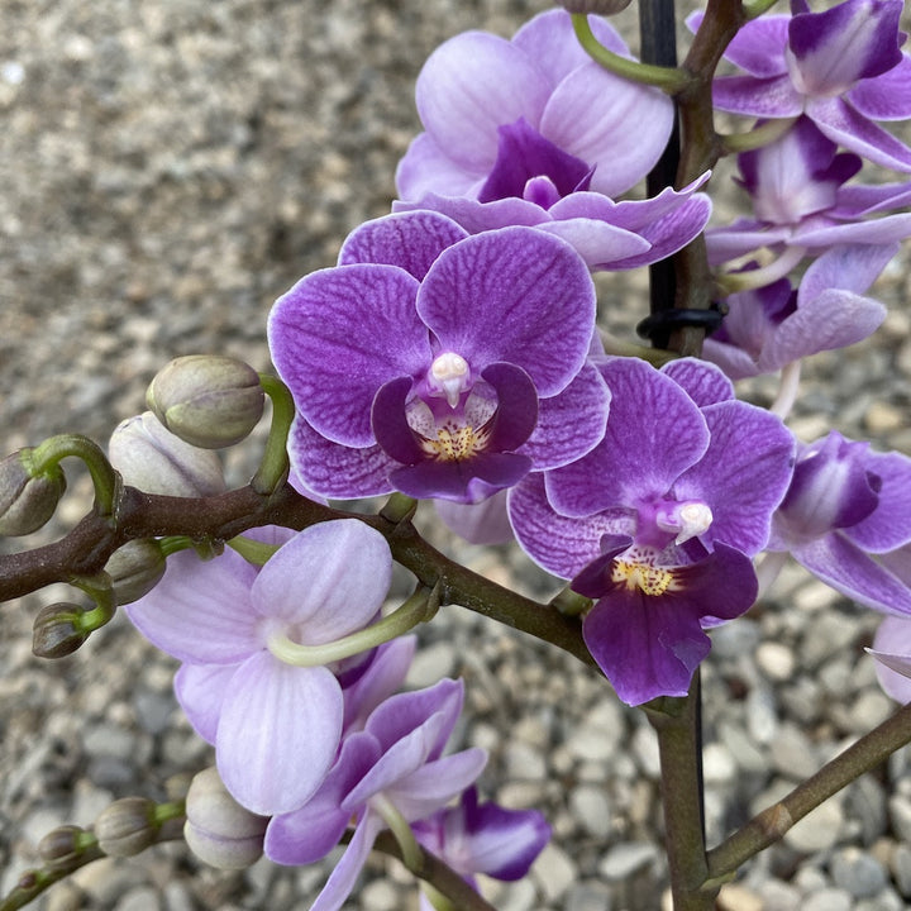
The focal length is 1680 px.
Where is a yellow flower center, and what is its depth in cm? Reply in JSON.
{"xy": [644, 577], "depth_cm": 25.5}
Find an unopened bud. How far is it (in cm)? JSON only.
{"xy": [208, 400], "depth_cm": 23.1}
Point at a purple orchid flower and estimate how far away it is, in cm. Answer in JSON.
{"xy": [659, 520], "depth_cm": 25.4}
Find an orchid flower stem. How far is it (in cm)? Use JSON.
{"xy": [359, 638], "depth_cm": 24.6}
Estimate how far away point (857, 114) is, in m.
0.284
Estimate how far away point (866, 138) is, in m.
0.282
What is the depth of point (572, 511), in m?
0.255
